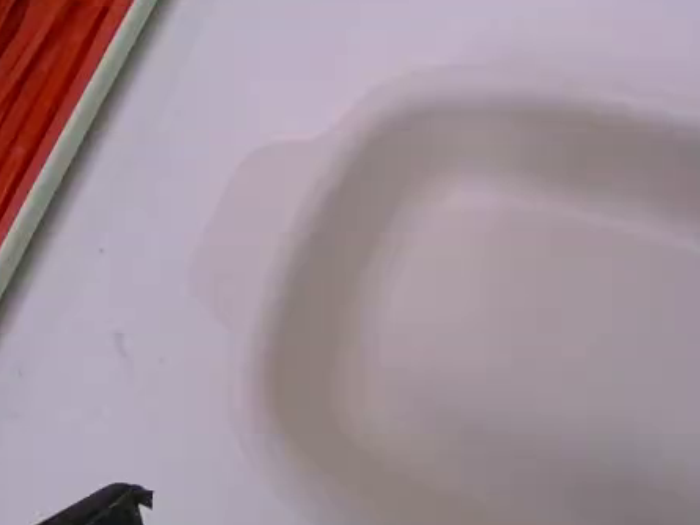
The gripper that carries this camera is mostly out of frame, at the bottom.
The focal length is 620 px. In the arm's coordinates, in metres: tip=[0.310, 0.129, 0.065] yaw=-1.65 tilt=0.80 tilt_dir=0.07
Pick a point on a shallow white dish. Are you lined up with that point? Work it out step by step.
Shallow white dish: pixel (559, 310)
Where the gripper would land if it went straight down: (491, 512)
Gap right in the picture: about 0.024 m
Gap up in the picture: about 0.062 m
Picture right, in the arm's axes = (cos(yaw), sin(yaw)) = (cos(-1.65), sin(-1.65)) = (-0.079, -0.997)
Picture up, in the arm's axes = (-sin(yaw), cos(yaw)) = (0.997, -0.079)
Move = gap right * picture right + gap up * picture up = 0.024 * (-0.079, -0.997) + 0.062 * (0.997, -0.079) = (0.060, -0.029) m
New position = tip + move = (0.310, 0.129) + (0.060, -0.029) = (0.370, 0.100) m
Distance to move = sqrt(0.060^2 + (-0.029)^2) = 0.067 m
Lined up (within 0.02 m)? 0.067 >= 0.02, so no
